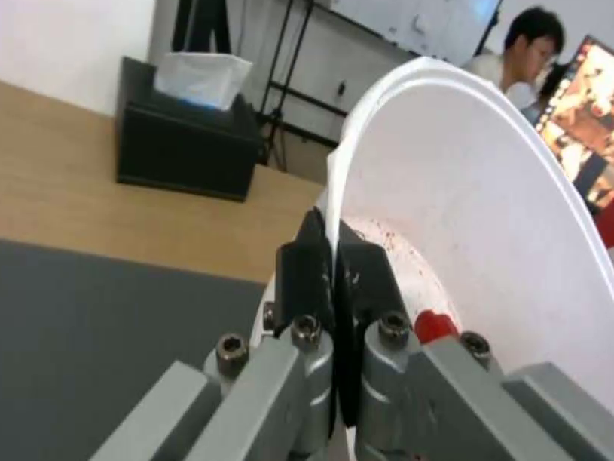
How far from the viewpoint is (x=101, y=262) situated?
40.1 centimetres

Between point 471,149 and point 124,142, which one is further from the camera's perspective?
point 124,142

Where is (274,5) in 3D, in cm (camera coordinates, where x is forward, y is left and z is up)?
(277.7, 24.5, 126.3)

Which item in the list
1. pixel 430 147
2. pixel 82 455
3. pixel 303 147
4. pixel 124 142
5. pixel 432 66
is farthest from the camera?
pixel 303 147

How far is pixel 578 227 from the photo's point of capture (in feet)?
0.709

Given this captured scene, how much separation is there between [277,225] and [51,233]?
12.54 inches

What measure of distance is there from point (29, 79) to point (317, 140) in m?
2.976

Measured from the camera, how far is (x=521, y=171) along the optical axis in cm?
21.6

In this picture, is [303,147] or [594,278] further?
[303,147]

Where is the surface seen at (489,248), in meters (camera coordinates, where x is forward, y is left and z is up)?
(0.238, -0.115, -0.009)

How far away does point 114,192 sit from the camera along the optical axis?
48.7cm

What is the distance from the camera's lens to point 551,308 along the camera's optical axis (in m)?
0.231

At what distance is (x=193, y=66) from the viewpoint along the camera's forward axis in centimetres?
51.7

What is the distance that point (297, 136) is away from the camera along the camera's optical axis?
3.386 metres

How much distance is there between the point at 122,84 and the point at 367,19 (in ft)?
9.599

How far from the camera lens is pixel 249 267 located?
1.679ft

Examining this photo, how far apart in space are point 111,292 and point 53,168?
0.608ft

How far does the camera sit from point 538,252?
0.751 feet

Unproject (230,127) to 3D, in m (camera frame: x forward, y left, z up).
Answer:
(0.547, 0.115, 0.114)

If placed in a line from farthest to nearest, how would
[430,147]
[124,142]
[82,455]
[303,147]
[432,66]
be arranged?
[303,147] > [124,142] > [82,455] > [430,147] > [432,66]

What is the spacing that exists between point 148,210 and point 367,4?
2.969 metres

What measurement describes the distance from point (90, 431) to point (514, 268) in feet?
1.076

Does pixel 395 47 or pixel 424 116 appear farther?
pixel 395 47
